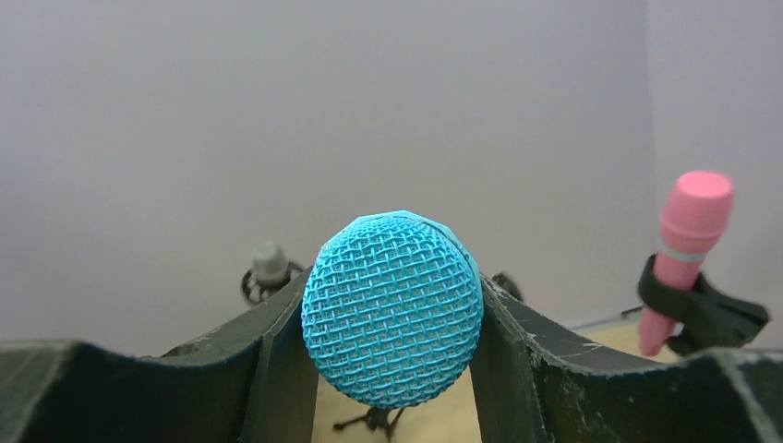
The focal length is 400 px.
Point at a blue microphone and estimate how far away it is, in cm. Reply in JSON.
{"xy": [392, 302], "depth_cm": 9.6}
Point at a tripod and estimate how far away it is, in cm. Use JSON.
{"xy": [379, 422], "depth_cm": 68.4}
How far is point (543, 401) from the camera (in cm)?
6.7
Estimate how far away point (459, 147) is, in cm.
62.4
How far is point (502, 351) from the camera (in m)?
0.086
